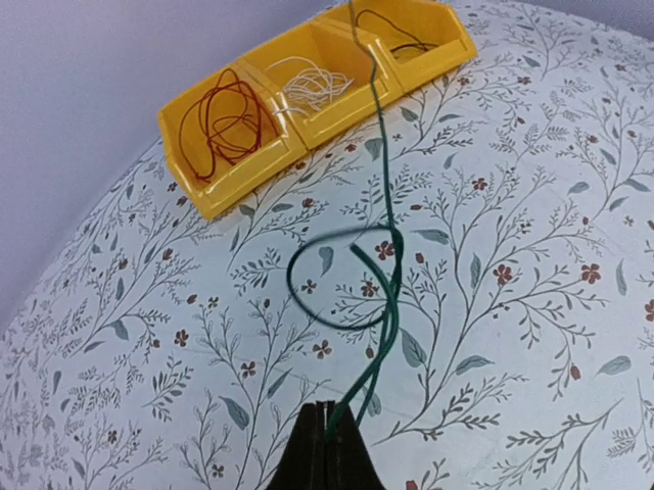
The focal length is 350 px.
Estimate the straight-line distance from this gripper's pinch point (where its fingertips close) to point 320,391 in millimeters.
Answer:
151

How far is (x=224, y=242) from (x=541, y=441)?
31.9cm

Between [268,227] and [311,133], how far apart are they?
3.94 inches

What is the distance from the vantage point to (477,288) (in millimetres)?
238

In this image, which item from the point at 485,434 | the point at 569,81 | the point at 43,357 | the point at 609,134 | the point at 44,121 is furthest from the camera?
the point at 44,121

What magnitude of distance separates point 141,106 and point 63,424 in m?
0.479

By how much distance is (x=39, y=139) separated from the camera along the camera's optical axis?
386 millimetres

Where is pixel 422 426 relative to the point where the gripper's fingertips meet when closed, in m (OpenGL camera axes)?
(0.064, -0.070, -0.106)

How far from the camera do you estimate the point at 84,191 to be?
480mm

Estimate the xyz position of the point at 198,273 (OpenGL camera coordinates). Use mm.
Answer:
(-123, -32, -327)

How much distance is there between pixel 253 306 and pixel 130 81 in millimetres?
434

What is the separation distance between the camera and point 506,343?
0.210 meters

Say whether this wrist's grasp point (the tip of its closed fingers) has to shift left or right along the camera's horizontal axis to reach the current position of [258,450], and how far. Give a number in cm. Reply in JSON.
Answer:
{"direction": "left", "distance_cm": 4.9}

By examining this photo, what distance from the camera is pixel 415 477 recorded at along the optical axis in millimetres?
183

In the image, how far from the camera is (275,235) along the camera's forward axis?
322 millimetres

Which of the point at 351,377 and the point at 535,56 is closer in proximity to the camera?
the point at 351,377

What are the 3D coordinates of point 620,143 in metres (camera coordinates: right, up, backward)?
(0.301, 0.098, -0.255)

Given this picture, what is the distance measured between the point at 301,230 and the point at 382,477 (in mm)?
215

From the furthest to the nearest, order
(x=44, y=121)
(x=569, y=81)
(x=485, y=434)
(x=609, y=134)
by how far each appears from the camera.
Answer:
(x=44, y=121) > (x=569, y=81) > (x=609, y=134) > (x=485, y=434)

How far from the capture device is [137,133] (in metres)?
0.510

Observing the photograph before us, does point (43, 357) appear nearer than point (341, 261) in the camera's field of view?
No

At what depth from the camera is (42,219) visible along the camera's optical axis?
438mm

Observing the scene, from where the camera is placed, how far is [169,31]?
0.463 metres

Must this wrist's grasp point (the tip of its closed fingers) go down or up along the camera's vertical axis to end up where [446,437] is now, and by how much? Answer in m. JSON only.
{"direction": "down", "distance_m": 0.076}

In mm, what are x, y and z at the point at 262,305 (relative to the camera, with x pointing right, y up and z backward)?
(-52, -55, -286)

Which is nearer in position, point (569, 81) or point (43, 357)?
point (569, 81)

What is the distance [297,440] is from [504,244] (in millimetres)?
233
